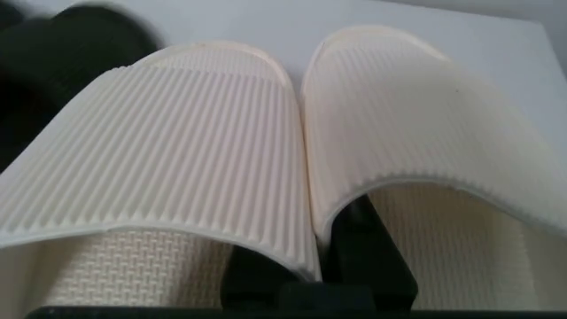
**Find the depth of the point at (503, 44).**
About 263mm

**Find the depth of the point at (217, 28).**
About 246mm

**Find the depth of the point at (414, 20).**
About 267mm

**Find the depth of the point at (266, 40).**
About 243mm

